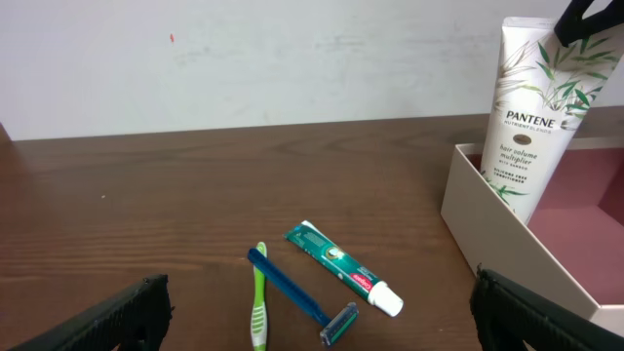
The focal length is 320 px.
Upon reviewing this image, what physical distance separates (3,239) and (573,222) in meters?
0.65

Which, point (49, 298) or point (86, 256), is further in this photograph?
point (86, 256)

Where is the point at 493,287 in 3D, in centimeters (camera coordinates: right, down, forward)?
(4.8, 3.0, 8.4)

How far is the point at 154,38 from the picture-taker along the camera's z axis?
52.0 centimetres

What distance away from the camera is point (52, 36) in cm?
51.1

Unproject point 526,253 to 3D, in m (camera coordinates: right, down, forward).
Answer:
(0.144, 0.052, 0.213)

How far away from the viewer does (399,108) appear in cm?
60.8

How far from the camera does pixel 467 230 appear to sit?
303 mm

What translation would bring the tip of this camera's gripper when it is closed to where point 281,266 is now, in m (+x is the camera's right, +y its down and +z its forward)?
(-0.032, 0.056, 0.220)

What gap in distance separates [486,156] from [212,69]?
1.504ft

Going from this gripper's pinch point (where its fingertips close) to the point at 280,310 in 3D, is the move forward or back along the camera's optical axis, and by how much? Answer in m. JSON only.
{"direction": "forward", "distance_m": 0.178}

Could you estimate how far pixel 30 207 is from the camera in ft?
1.38

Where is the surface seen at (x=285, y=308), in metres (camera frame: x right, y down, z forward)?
(-0.026, 0.115, 0.275)

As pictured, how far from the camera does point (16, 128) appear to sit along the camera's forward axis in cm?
59.2

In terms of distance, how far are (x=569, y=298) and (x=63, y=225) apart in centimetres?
49.7

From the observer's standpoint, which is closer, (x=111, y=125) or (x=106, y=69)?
(x=106, y=69)

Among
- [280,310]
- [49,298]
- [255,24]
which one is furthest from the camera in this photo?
[255,24]

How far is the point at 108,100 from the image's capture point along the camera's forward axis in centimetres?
57.1

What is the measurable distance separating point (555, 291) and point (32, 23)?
0.74 metres

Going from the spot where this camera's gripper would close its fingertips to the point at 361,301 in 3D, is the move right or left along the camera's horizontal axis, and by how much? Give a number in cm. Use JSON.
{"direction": "right", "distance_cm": 4.2}

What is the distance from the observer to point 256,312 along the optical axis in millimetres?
254

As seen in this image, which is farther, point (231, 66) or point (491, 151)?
point (231, 66)

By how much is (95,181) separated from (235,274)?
30.7 cm

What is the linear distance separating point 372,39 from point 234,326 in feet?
1.57

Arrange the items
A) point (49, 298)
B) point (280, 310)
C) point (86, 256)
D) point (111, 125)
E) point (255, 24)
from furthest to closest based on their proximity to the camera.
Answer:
1. point (111, 125)
2. point (255, 24)
3. point (86, 256)
4. point (49, 298)
5. point (280, 310)

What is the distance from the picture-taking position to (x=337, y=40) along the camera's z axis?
1.754ft

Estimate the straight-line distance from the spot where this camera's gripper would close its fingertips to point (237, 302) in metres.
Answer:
0.21
